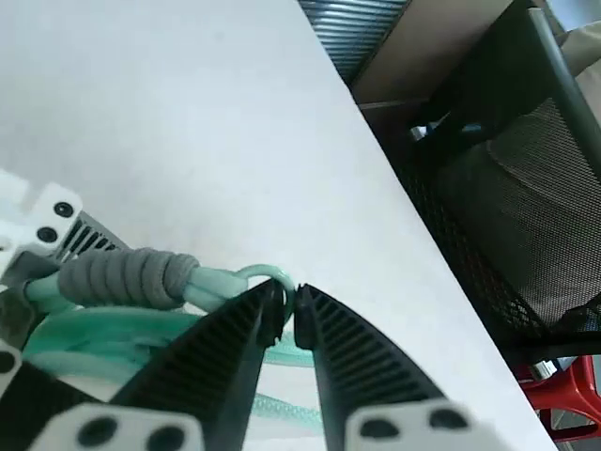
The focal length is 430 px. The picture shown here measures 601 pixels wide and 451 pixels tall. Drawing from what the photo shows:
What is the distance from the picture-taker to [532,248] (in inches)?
26.82

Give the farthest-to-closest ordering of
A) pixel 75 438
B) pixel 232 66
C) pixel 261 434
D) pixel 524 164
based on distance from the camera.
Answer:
pixel 524 164 → pixel 232 66 → pixel 261 434 → pixel 75 438

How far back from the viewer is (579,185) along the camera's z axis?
0.618 meters

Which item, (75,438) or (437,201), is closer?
(75,438)

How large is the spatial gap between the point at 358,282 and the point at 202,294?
0.333 meters

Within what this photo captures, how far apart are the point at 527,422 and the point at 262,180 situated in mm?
405

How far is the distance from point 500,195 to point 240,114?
468mm

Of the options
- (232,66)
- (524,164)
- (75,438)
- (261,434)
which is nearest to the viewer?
(75,438)

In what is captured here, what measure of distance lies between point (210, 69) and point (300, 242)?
0.213 m

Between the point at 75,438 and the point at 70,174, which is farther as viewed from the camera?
the point at 70,174

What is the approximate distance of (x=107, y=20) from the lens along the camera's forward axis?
1.374 feet

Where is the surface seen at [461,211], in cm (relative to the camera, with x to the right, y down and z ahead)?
(29.0, -1.3, 74.6)

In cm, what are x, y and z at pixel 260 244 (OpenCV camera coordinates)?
(-3.3, 2.4, 40.3)

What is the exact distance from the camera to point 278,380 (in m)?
0.360

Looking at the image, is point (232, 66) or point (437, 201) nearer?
point (232, 66)

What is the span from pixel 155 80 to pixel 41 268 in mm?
324

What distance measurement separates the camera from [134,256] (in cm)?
13.4

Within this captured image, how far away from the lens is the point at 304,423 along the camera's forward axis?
13.95 inches

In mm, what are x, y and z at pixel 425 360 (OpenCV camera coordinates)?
(136, 146, 445)

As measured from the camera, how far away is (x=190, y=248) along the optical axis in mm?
367

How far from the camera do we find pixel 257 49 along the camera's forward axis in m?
0.515

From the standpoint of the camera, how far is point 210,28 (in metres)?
0.488
